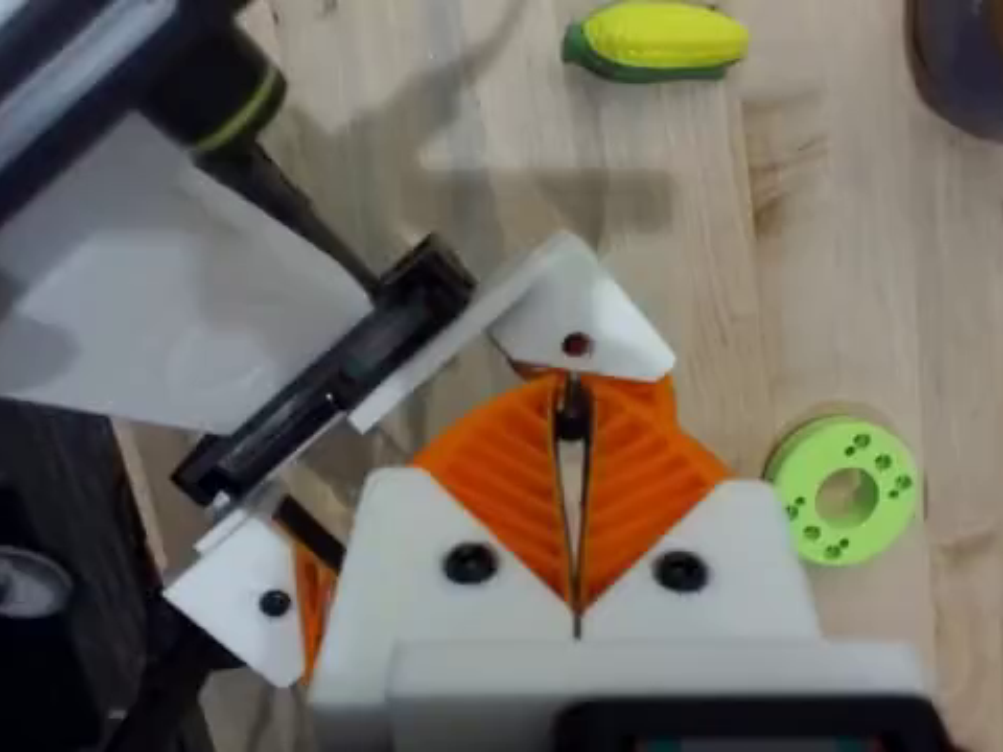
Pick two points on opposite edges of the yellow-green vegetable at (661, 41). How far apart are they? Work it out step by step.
Physical span ≈ 8.9 cm
Endpoints: (565, 41), (747, 41)
Span in pixels = 747 - 565 = 182 px
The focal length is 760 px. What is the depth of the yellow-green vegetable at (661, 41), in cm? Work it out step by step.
Depth = focal length × physical span / span in pixels = 760 × 8.9 / 182 = 37.2 cm
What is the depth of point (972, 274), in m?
0.438
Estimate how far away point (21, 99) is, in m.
0.093
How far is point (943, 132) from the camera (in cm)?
41.8
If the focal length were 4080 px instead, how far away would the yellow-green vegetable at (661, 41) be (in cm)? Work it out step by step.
Depth = focal length × physical span / span in pixels = 4080 × 8.9 / 182 = 199.5 cm
